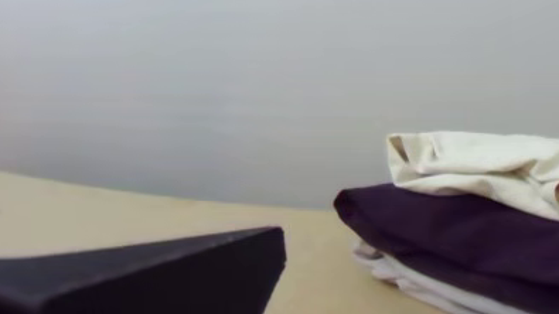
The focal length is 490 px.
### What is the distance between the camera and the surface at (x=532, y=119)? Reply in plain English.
Seen from the camera, the surface at (x=532, y=119) lies at a depth of 0.596 metres.

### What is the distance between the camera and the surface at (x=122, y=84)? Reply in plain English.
Seen from the camera, the surface at (x=122, y=84) lies at a depth of 0.813 metres.

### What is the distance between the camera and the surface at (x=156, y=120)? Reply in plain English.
Seen from the camera, the surface at (x=156, y=120) lies at a depth of 0.802 metres.

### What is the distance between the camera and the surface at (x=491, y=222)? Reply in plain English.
Seen from the camera, the surface at (x=491, y=222) lies at a depth of 0.320 metres.

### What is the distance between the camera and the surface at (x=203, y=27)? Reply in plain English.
Seen from the camera, the surface at (x=203, y=27) lies at a depth of 0.735 metres.

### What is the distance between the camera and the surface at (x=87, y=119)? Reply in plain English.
Seen from the camera, the surface at (x=87, y=119) lies at a depth of 0.860 metres.

